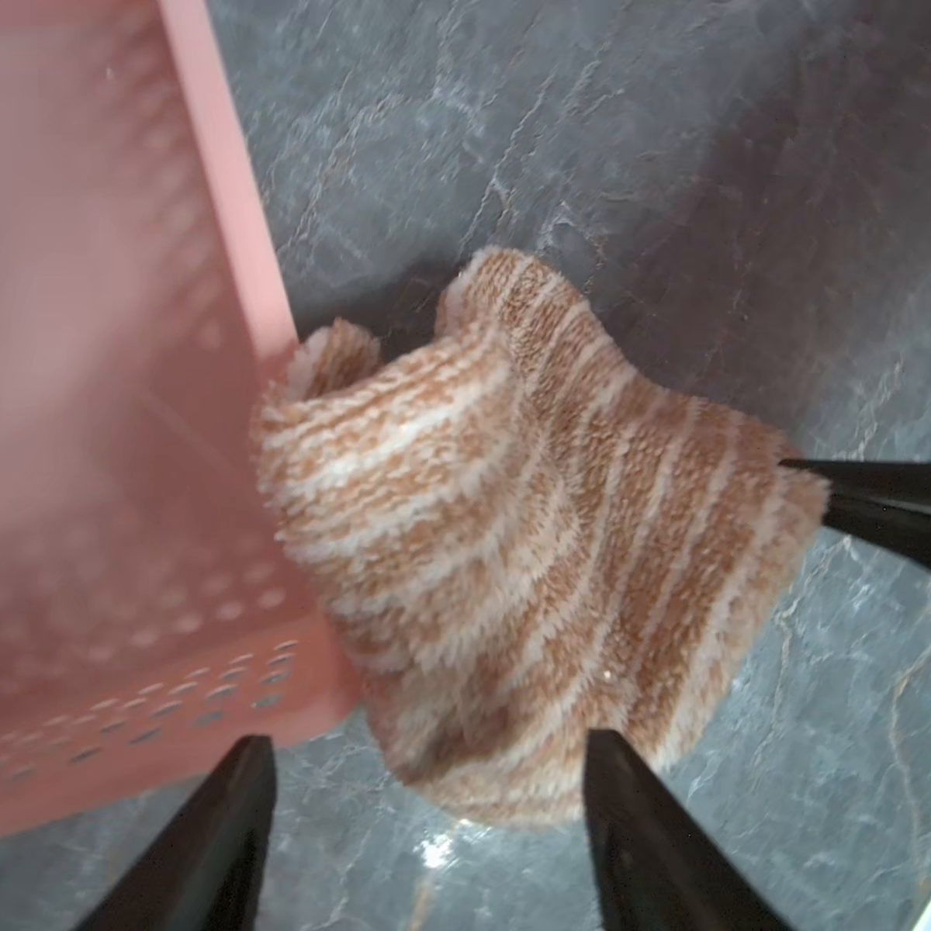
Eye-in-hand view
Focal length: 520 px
- What's the distance from the claw tips to the fabric seen at (551, 528)? Give it in cm. Digits only.
= 6.6
- Robot, is the pink perforated basket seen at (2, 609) under 8 cm from your finger tips?
= no
